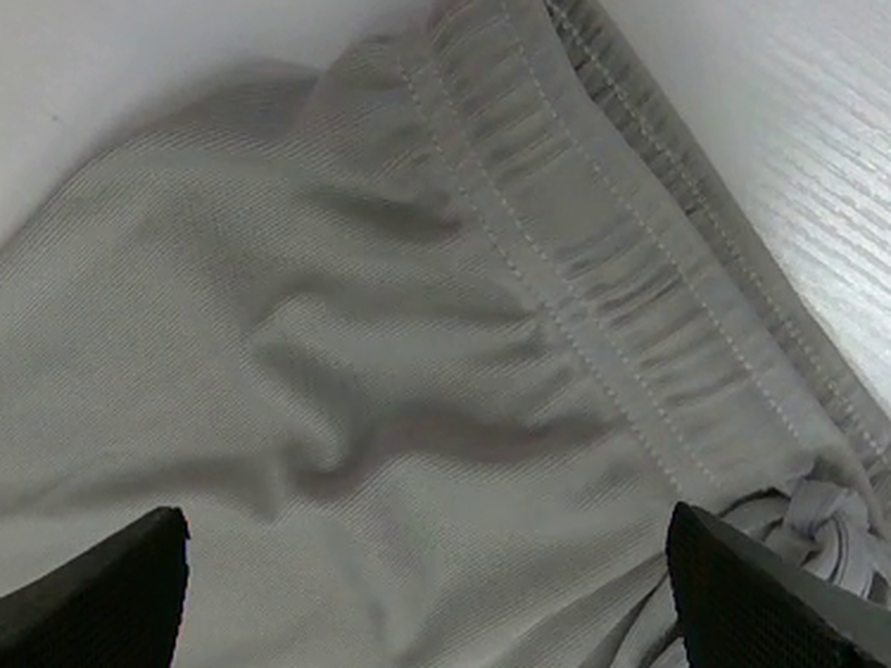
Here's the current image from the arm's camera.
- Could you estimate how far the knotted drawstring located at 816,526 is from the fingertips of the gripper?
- 8.7 centimeters
